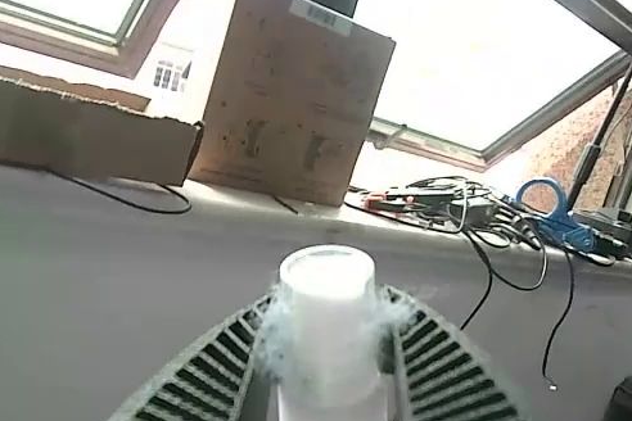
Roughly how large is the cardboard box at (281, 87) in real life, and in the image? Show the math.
Actual size: about 19.6 cm
Edges: (249, 189), (308, 2)
Size in the image = sqrt((308 - 249)^2 + (189 - 2)^2) = 196 px
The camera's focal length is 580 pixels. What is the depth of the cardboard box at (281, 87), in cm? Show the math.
Distance = focal length * actual size / size in the image = 580 * 19.6 / 196 = 58.0 cm
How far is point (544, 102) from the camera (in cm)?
145.9
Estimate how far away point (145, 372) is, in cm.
51.8
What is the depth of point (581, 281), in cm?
93.1
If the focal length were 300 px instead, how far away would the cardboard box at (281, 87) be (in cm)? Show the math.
Distance = focal length * actual size / size in the image = 300 * 19.6 / 196 = 30.0 cm
